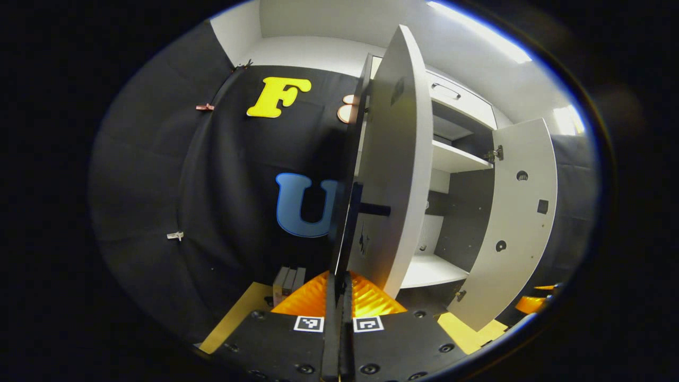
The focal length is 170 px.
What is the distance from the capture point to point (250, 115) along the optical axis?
640 millimetres

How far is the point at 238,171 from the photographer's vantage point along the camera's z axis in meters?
0.644

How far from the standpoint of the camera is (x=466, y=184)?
1.785ft

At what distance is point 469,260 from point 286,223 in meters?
0.773

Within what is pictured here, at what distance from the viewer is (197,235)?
0.568 m

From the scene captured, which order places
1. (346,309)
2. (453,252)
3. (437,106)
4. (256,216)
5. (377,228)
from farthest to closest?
(256,216) → (453,252) → (437,106) → (377,228) → (346,309)

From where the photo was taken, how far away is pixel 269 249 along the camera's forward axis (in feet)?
2.260

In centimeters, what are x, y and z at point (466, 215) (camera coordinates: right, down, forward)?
(49.3, 9.7, 51.8)

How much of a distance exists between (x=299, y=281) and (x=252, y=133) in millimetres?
710

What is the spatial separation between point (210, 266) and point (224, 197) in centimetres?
41.6

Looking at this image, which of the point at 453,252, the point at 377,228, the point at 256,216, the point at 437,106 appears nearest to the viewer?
the point at 377,228

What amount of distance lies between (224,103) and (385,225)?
895 mm

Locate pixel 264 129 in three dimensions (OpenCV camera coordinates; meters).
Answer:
(-0.339, -0.332, 0.666)

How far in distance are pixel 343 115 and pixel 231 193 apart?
0.657 meters

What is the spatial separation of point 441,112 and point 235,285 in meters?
1.236

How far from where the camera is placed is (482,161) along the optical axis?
1.340 feet

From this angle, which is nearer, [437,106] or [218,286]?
[437,106]

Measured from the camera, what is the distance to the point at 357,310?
7.9cm

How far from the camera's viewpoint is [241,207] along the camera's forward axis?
2.140 ft

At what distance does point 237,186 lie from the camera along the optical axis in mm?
644

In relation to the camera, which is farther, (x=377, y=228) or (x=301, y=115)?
(x=301, y=115)

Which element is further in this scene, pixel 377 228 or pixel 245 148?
pixel 245 148

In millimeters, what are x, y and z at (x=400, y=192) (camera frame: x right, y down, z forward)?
(50, -1, 133)
